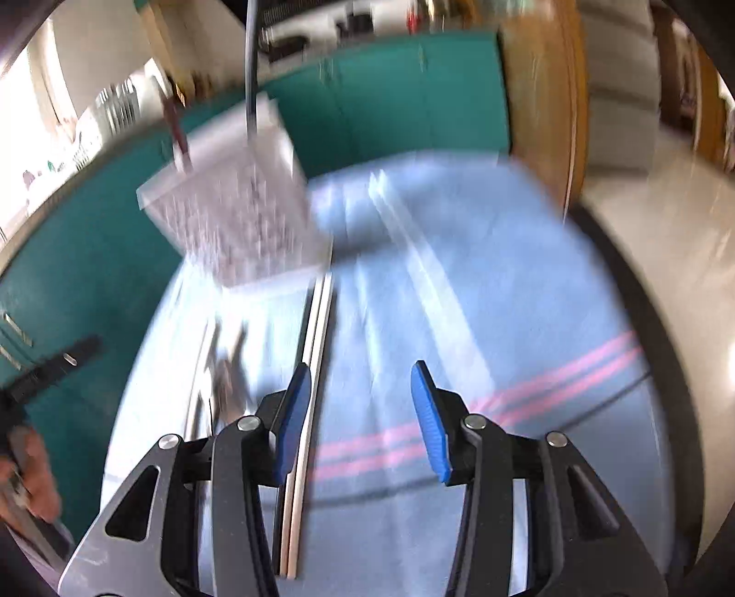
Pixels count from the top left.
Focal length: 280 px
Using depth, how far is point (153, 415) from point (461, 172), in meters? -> That's roughly 0.476 meters.
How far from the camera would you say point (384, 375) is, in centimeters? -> Somewhere near 19.9 centimeters.
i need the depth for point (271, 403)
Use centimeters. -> It's 8.8 centimeters away.
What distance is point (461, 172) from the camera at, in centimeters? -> Close to 33.4 centimeters.
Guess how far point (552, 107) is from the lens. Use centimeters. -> Roughly 67.6 centimeters.
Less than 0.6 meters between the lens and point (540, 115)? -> No
